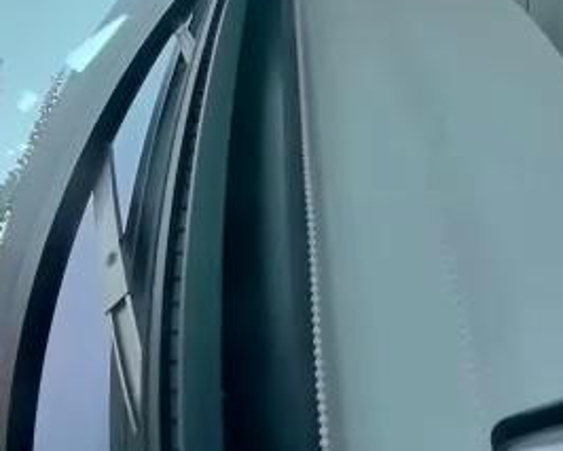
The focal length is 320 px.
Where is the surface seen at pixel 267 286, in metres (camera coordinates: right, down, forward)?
(-0.009, 0.037, 0.193)

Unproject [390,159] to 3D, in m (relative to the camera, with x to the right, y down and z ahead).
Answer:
(0.080, -0.052, 0.237)

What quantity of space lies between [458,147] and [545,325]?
0.446 ft

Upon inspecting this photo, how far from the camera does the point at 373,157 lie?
245mm

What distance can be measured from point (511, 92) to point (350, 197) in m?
0.152

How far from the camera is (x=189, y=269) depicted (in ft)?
0.551

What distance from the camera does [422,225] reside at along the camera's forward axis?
0.201 m

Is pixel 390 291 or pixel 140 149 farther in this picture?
pixel 140 149

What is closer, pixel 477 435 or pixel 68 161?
pixel 477 435

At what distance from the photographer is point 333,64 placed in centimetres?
32.4

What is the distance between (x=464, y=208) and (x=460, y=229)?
0.051ft

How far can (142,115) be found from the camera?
1.221 ft

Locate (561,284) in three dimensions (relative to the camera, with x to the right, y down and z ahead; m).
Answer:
(0.158, 0.024, 0.140)

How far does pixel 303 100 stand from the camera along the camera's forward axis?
12.39 inches

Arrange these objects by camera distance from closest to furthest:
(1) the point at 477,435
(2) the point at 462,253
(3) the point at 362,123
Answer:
(1) the point at 477,435 < (2) the point at 462,253 < (3) the point at 362,123

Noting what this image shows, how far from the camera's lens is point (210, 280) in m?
0.180

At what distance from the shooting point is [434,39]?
0.277 m

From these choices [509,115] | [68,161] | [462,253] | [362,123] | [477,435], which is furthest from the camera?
[68,161]

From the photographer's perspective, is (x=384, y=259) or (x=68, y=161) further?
(x=68, y=161)

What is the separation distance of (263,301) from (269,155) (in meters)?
0.113

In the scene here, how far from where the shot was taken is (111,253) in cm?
24.3

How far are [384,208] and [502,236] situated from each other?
0.266 ft

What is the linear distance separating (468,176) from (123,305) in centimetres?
25.3
